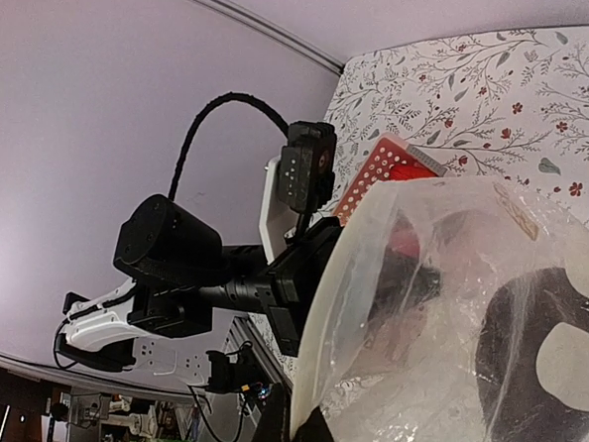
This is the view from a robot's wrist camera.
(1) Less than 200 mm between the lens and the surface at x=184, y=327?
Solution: No
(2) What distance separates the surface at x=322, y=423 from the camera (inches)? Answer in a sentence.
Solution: Relative to the camera, the surface at x=322, y=423 sits at a depth of 2.7 in.
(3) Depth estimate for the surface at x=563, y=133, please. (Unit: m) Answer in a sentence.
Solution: In this image, the depth of the surface at x=563, y=133 is roughly 0.298 m.
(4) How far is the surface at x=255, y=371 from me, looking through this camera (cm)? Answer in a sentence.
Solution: The camera sees the surface at x=255, y=371 at a depth of 70.3 cm.
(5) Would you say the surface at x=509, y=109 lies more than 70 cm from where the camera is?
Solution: No
